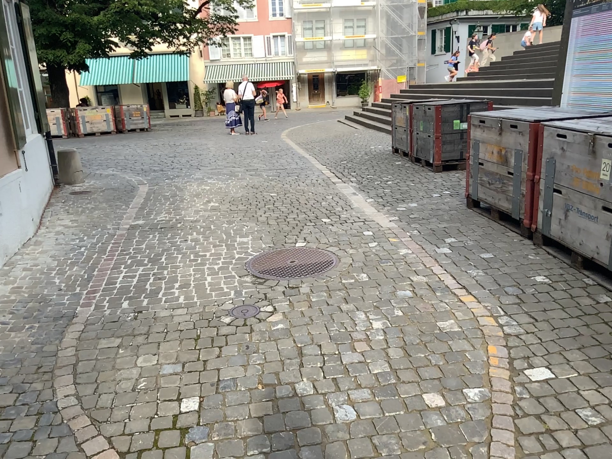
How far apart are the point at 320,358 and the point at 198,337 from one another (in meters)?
0.72

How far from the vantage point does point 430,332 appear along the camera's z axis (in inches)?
110

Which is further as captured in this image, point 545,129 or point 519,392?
point 545,129

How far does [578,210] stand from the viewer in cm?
342

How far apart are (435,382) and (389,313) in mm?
709

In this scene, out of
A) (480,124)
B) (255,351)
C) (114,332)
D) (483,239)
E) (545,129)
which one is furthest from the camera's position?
(480,124)

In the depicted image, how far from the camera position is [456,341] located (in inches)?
106

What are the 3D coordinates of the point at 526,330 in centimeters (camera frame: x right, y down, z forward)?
(122, 54, 275)

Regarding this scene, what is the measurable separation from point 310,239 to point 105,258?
170 cm

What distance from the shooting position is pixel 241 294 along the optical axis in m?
3.38

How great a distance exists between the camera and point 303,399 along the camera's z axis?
2.28 metres

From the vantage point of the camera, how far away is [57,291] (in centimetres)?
351

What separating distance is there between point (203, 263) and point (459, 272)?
1906 millimetres

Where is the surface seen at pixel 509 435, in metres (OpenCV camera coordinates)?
(0.82, 0.81, 2.01)

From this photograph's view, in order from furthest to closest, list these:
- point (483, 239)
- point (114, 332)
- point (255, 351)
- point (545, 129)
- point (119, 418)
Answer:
point (483, 239)
point (545, 129)
point (114, 332)
point (255, 351)
point (119, 418)

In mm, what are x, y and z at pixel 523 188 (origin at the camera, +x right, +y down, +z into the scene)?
(1820, -334, 4156)

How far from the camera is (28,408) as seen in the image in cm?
226

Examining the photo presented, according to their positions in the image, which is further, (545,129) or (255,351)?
(545,129)

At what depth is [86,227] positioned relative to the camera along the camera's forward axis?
4.94m

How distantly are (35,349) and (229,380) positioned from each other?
1.15 meters

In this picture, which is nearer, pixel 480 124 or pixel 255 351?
pixel 255 351

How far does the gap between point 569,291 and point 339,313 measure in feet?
4.77

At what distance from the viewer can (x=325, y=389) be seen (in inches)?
92.2
